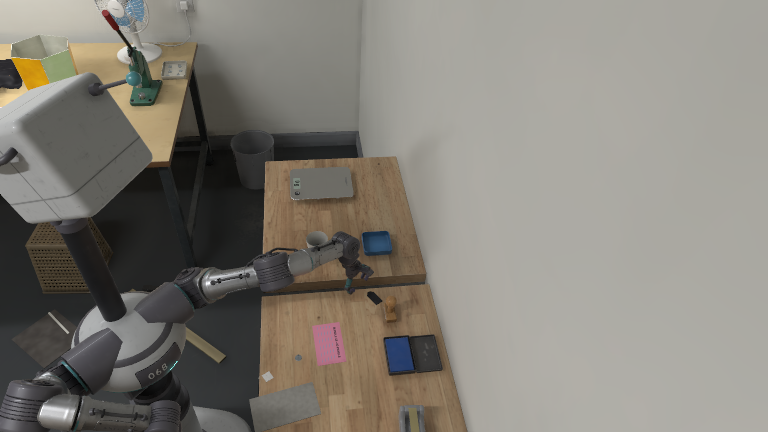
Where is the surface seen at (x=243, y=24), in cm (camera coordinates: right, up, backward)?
(-75.4, 102.8, -287.0)

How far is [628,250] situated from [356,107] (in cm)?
284.6

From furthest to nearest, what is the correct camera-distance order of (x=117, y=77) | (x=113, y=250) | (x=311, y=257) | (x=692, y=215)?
1. (x=113, y=250)
2. (x=117, y=77)
3. (x=311, y=257)
4. (x=692, y=215)

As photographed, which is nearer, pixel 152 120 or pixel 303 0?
pixel 152 120

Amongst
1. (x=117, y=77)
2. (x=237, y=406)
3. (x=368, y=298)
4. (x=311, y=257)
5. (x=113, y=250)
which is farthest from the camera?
(x=113, y=250)

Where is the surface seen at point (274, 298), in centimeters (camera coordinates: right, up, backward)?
(-31.8, -23.9, -155.2)

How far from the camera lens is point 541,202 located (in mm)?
825

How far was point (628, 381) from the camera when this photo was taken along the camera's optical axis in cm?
62.1

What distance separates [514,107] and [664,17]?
1.267ft

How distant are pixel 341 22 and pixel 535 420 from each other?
2528 millimetres

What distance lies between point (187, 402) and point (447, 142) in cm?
103.7

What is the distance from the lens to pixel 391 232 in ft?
5.827

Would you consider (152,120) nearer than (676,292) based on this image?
No

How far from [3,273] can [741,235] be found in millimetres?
3027

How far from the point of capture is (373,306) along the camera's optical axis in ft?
5.091

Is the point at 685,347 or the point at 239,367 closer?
the point at 685,347

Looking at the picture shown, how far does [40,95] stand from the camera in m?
0.853

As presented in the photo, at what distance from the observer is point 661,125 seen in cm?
53.9

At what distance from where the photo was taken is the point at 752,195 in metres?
0.434

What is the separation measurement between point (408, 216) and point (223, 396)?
1104 millimetres

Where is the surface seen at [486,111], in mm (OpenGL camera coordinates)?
(201, 205, -1047)

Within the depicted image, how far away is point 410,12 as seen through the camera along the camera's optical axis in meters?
1.689

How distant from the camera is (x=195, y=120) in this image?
322.9 cm
